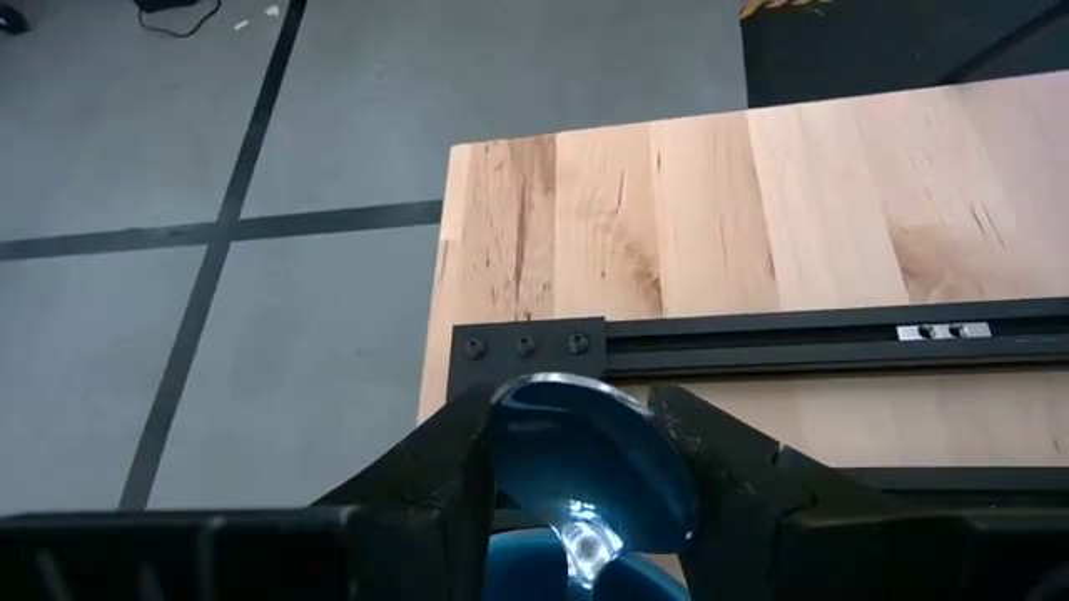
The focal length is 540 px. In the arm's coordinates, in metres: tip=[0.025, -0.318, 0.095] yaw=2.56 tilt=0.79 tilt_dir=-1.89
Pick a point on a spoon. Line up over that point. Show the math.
Spoon: at (577, 459)
Spot straight below the gripper: (583, 396)
Offset right in the image ≈ 0.001 m
Offset up in the image ≈ -0.014 m
Image right, in the arm's axes = (cos(yaw), sin(yaw)) = (cos(2.56), sin(2.56)) = (-0.836, 0.549)
Image up, in the arm's axes = (-sin(yaw), cos(yaw)) = (-0.549, -0.836)
Move = offset right * image right + offset up * image up = 0.001 * (-0.836, 0.549) + (-0.014) * (-0.549, -0.836) = (0.007, 0.012) m
Target = tip + move = (0.025, -0.318) + (0.007, 0.012) = (0.032, -0.306) m
Length of the move = sqrt(0.007^2 + 0.012^2) = 0.014 m
Lined up to begin with (within 0.02 m)? 0.014 < 0.02, so yes
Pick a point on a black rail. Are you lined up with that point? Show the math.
Black rail: at (769, 343)
Spot straight below the gripper: (583, 396)
Offset right in the image ≈ 0.054 m
Offset up in the image ≈ 0.039 m
Image right, in the arm's axes = (cos(yaw), sin(yaw)) = (cos(2.56), sin(2.56)) = (-0.836, 0.549)
Image up, in the arm's axes = (-sin(yaw), cos(yaw)) = (-0.549, -0.836)
Move = offset right * image right + offset up * image up = 0.054 * (-0.836, 0.549) + 0.039 * (-0.549, -0.836) = (-0.067, -0.003) m
Target = tip + move = (0.025, -0.318) + (-0.067, -0.003) = (-0.042, -0.321) m
Length of the move = sqrt((-0.067)^2 + (-0.003)^2) = 0.067 m
Lined up (within 0.02 m)? 0.067 >= 0.02, so no
